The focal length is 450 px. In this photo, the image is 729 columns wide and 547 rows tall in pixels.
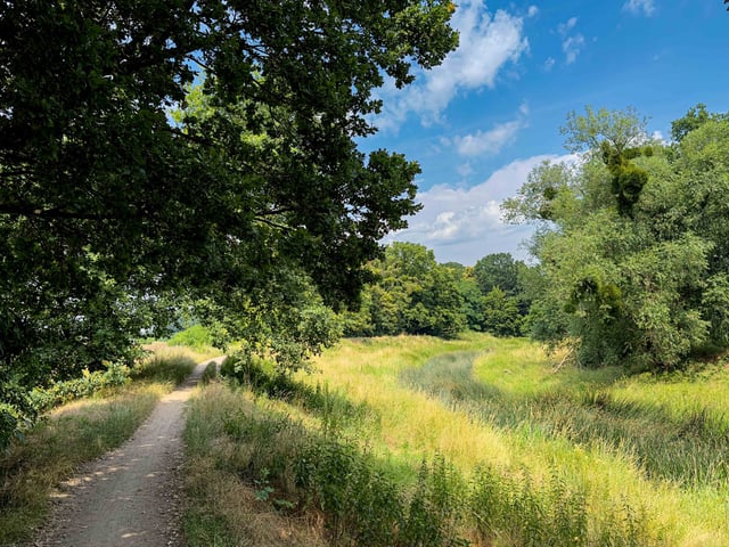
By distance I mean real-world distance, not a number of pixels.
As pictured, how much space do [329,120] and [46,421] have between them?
760cm

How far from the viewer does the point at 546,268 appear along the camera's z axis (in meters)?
26.1

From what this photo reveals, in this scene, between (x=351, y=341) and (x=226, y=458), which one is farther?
(x=351, y=341)

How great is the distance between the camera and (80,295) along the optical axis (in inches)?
268

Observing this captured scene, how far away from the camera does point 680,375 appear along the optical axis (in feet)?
71.1

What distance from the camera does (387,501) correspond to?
629 centimetres

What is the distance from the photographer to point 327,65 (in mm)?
5909

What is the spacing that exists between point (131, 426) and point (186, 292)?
346 cm

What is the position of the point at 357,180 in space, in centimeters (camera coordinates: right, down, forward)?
(-11, -123, 595)

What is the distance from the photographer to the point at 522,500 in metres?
7.21

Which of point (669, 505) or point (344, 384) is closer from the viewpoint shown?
point (669, 505)

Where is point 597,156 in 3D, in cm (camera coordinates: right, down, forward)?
(1371, -693, 2760)

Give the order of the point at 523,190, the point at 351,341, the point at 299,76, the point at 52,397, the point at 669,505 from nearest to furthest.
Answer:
1. the point at 299,76
2. the point at 669,505
3. the point at 52,397
4. the point at 523,190
5. the point at 351,341

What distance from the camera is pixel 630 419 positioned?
51.5 ft

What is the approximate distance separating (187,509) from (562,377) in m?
24.8

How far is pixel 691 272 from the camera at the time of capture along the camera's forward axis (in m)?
20.9

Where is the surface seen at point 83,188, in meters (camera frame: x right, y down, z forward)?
(-2.93, -0.88, 4.52)

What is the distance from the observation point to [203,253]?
16.3 feet

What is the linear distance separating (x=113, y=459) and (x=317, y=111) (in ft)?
24.4

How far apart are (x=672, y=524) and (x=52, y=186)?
32.2 ft

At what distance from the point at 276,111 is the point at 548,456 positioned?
9.76 m

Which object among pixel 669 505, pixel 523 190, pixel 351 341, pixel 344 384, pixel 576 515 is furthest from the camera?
pixel 351 341

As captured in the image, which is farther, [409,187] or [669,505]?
[669,505]
